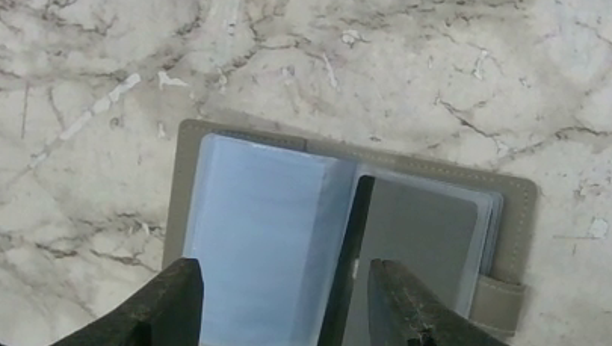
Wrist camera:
Estimate the distance between the camera and point <401, 176>. Tell me briefly.
Answer: Around 26.8 cm.
Estimate the distance between the camera and point <50, 139>. Tell me briefly.
Answer: Around 36.5 cm.
Estimate the distance between the camera and point <522, 186>. Tell me briefly.
Answer: Around 26.1 cm.
